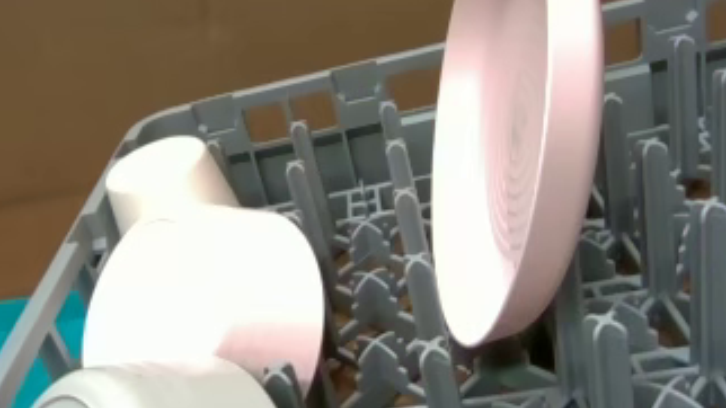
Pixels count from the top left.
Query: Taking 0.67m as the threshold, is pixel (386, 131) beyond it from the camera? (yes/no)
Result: no
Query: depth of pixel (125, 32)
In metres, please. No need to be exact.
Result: 0.59m
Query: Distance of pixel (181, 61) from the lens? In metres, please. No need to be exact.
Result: 0.60m
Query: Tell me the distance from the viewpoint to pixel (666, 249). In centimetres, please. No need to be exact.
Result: 37cm
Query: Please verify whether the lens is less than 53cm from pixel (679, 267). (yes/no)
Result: yes
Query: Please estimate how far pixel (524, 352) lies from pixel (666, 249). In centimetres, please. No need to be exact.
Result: 9cm
